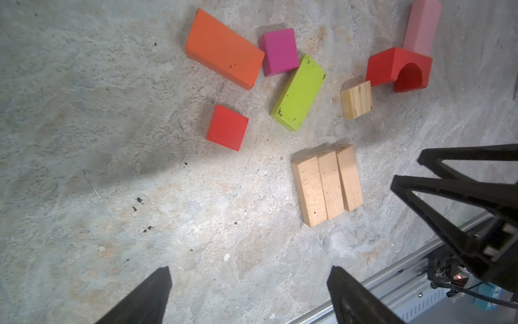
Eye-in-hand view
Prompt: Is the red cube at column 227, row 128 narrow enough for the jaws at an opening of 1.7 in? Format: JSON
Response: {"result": true}

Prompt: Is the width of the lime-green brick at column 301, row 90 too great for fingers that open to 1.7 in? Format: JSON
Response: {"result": false}

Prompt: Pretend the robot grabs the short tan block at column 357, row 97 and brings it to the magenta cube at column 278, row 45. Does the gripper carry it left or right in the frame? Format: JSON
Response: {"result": "left"}

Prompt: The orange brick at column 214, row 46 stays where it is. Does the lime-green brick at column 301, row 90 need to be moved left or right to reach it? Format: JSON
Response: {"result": "left"}

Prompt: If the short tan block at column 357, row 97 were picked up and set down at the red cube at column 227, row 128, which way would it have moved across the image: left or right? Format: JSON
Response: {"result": "left"}

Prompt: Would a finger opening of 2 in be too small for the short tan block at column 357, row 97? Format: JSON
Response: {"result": false}

